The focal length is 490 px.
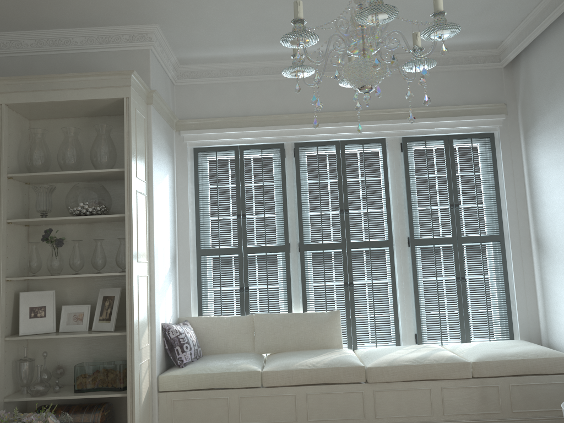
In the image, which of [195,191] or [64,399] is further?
[195,191]

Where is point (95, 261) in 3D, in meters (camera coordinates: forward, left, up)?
(3.53, 1.35, -0.36)

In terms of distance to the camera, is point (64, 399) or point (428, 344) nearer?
point (64, 399)

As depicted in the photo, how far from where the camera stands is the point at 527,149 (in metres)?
4.45

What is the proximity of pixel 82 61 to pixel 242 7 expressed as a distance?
1.37 meters

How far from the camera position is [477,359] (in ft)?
12.0

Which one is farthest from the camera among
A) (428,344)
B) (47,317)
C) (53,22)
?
(428,344)

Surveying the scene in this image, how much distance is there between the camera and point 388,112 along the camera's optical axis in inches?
183

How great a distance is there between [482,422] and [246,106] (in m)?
3.33

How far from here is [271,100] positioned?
185 inches

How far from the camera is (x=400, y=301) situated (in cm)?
450

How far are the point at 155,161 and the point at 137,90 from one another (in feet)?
1.88

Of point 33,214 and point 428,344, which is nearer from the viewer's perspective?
point 33,214

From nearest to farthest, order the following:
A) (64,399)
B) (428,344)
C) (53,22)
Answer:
(64,399), (53,22), (428,344)

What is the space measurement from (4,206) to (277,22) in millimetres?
2477

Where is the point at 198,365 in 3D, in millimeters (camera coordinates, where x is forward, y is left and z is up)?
(3831, 659, -1207)

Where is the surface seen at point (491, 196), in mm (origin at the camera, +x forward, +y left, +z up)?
(4600, -1974, 143)

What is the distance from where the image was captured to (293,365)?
3.72 metres

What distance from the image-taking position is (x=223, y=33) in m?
4.09

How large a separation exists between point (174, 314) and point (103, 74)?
6.80 feet

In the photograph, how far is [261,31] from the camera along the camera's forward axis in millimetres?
4076

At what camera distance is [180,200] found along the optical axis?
460 cm

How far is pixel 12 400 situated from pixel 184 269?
170 cm
